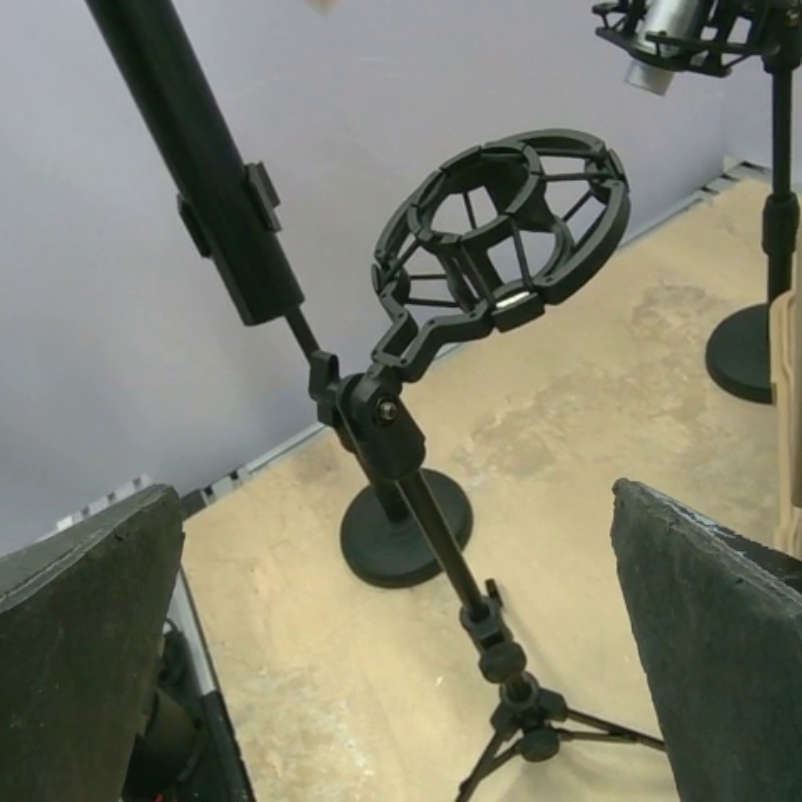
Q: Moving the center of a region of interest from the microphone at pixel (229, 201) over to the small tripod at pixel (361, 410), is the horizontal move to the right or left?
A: right
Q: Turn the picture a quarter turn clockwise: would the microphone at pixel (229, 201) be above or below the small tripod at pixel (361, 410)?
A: above
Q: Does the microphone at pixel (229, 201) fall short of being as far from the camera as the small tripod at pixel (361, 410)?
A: no
